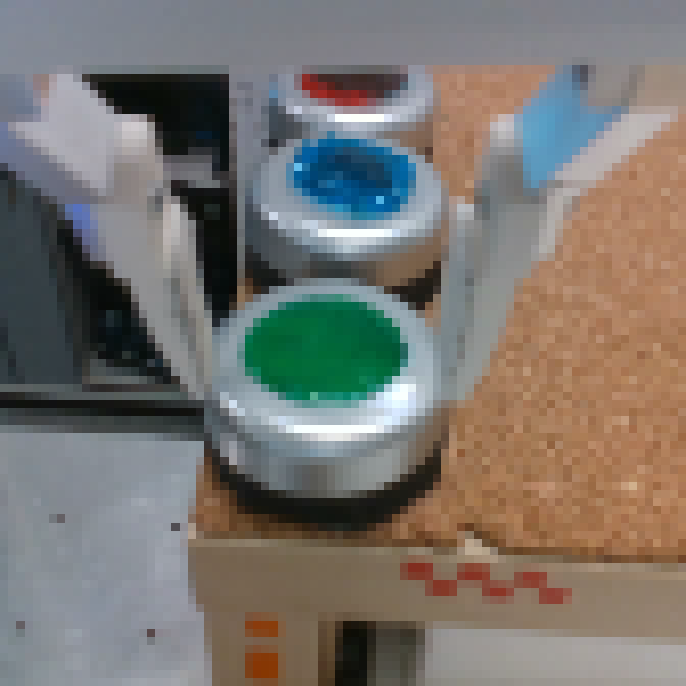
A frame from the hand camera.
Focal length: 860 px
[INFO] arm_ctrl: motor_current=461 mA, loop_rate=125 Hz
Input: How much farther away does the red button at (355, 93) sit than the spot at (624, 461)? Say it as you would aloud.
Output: Three inches.
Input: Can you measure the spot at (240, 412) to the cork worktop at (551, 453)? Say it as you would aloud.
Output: Four inches.
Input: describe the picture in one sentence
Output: A wrist camera view of gripper fingers over a row of round silver objects with coloured tops, sitting along the edge of a cork-covered table.
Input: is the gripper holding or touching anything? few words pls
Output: Not clear, fingers either side of the green-topped object
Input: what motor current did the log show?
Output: The log showed a motor current of 461 mA.
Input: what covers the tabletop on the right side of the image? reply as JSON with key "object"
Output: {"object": "brown cork surface"}
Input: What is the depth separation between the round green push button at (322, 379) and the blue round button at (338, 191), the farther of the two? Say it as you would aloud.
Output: Two inches.
